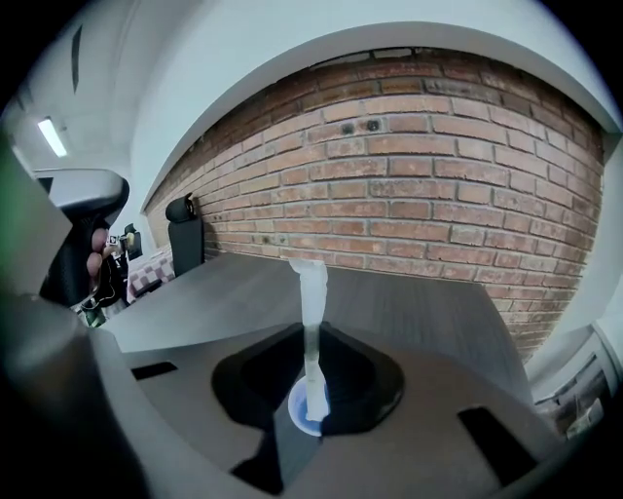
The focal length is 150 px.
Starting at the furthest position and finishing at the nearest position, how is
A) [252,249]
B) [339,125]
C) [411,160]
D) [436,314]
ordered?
[252,249]
[339,125]
[411,160]
[436,314]

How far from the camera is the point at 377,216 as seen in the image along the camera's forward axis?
391 millimetres

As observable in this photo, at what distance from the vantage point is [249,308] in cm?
36.5

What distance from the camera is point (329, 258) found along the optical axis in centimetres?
51.2

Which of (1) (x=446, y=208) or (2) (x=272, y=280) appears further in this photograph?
(2) (x=272, y=280)

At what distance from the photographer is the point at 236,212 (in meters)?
0.65

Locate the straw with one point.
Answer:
[313,293]

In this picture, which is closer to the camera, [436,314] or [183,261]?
[436,314]

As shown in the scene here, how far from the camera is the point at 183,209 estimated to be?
0.70 meters

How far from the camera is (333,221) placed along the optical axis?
456mm

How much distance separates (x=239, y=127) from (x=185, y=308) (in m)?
0.70

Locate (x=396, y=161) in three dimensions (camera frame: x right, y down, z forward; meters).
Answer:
(0.218, -0.227, 0.313)

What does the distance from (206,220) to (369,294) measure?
97.5 cm

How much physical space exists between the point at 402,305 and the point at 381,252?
6.62 inches

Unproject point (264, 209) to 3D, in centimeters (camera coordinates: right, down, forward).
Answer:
(-18.8, -16.3, 56.2)

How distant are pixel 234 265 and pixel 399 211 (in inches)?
26.07

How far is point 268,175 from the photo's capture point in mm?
499

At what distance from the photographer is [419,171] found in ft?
0.97
